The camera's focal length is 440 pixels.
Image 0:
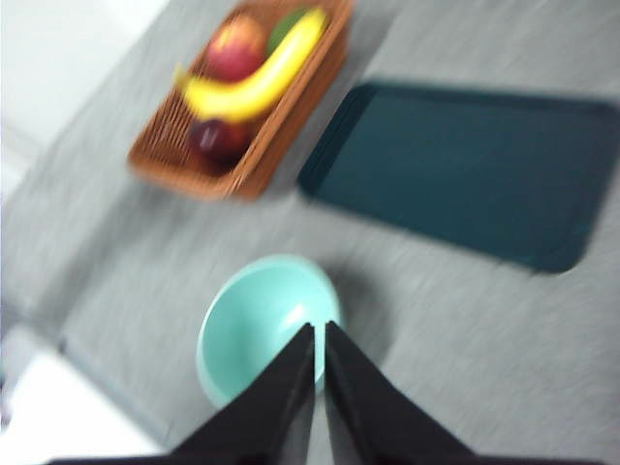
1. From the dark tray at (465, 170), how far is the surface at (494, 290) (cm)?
11.2 cm
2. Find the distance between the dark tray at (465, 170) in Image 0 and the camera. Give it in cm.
38.2 cm
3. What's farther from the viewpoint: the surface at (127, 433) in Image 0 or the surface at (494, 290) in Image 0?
the surface at (127, 433) in Image 0
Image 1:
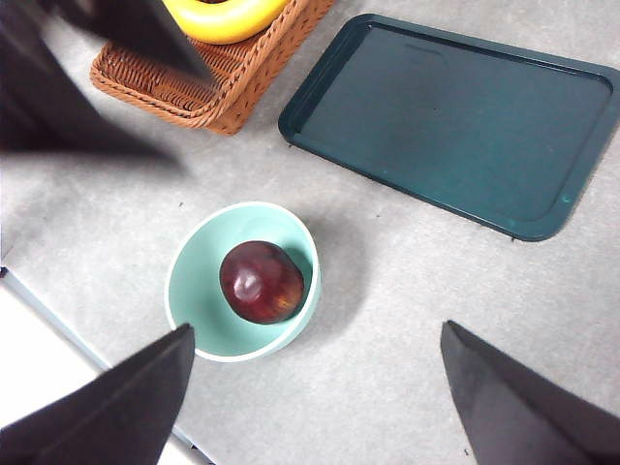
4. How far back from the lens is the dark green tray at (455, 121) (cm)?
37.4 cm
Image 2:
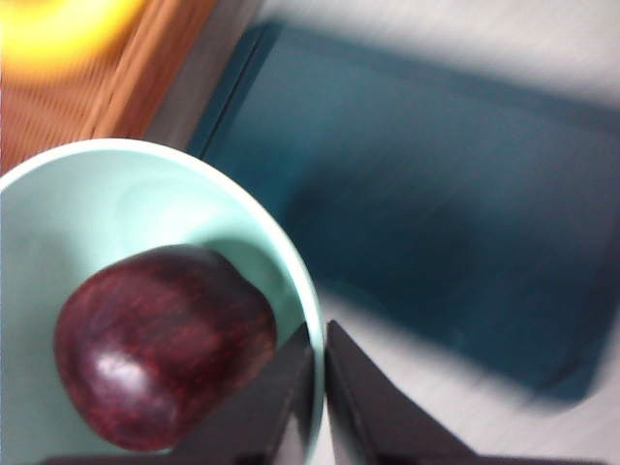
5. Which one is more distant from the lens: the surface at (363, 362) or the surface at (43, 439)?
the surface at (43, 439)
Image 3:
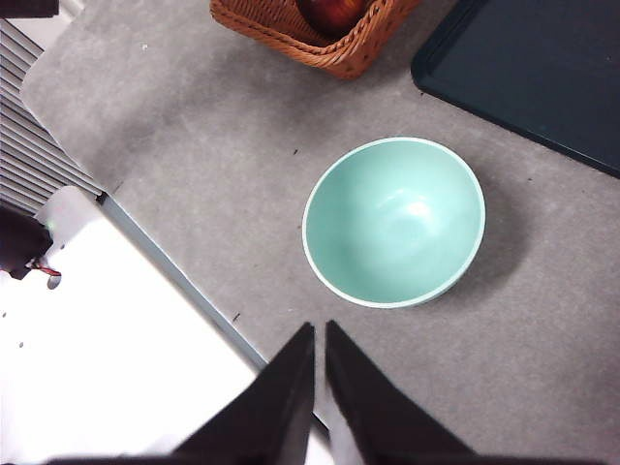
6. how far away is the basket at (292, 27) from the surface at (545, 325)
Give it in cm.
36.7 cm
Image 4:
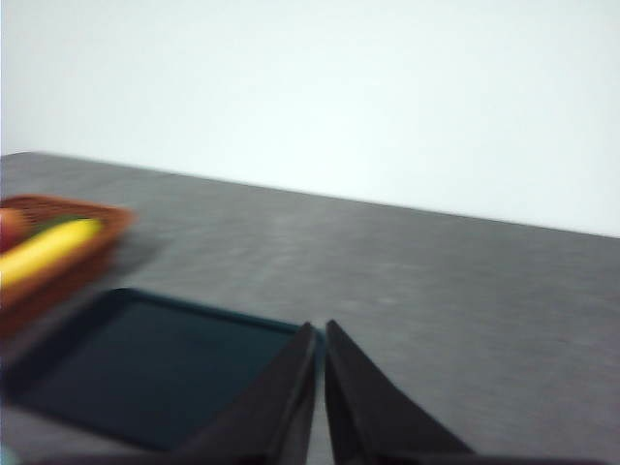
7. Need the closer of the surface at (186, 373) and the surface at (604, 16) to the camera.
the surface at (186, 373)
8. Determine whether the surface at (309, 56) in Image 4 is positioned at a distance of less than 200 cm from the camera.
yes
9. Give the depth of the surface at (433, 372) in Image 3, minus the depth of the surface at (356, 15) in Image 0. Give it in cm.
-27.0 cm
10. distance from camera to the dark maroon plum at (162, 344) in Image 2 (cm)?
10.9 cm
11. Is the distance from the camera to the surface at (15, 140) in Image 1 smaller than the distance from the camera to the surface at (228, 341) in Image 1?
yes
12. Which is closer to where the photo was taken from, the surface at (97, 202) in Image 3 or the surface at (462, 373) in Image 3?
the surface at (462, 373) in Image 3
